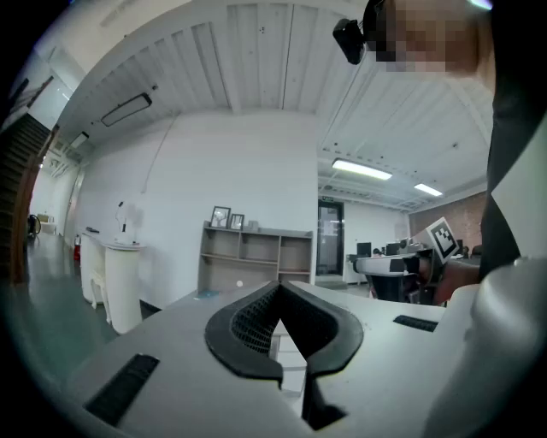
Prompt: Could you tell me how far apart pixel 254,159 and pixel 182,210 really are in m? Return JSON.
Response: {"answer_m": 0.87}

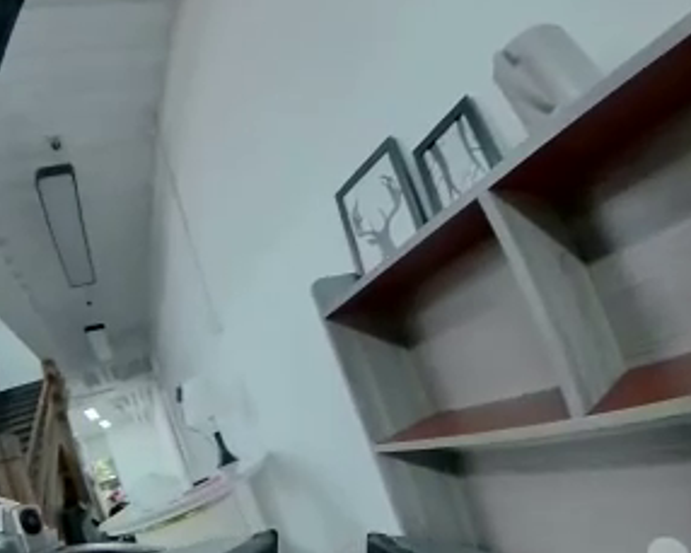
Prompt: Could you tell me how far apart pixel 262,44 and pixel 513,334 really are in m? Return JSON.
Response: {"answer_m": 0.86}

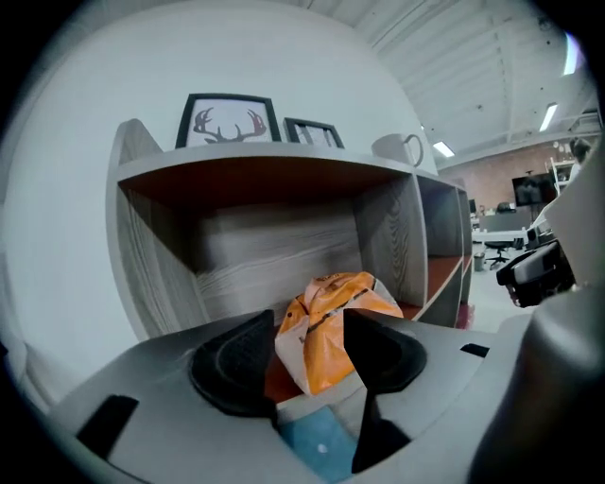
Prompt: Could you tell me how far apart pixel 193,280 and pixel 366,166 really are in m? Return JSON.
Response: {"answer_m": 0.25}

